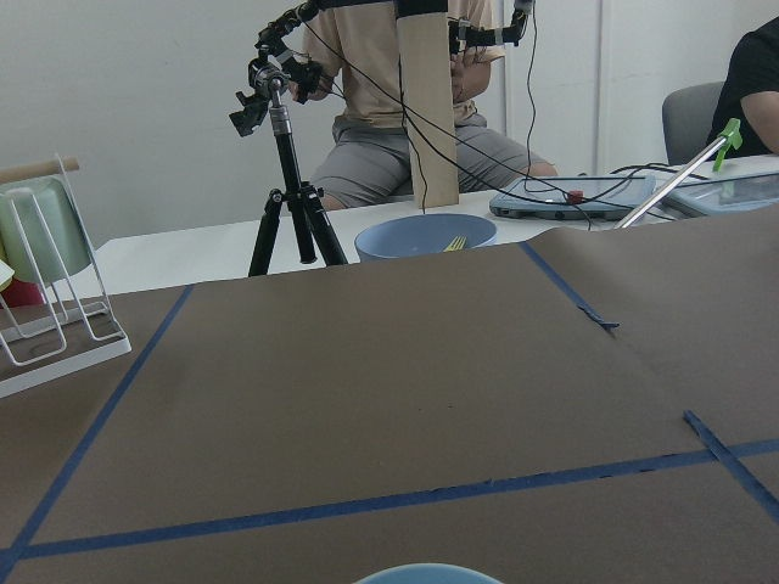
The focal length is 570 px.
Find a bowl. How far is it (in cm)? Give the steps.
Location: (418, 234)
Endpoints: (354, 244), (494, 224)
Apparent size = √((494 - 354)² + (244 - 224)²) = 141 px
Actual size ≈ 19.7 cm
Depth = focal length × actual size / apparent size = 570 × 19.7 / 141 = 79.6 cm
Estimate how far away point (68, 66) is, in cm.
219.3
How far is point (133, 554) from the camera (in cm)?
30.1
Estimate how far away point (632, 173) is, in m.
1.19
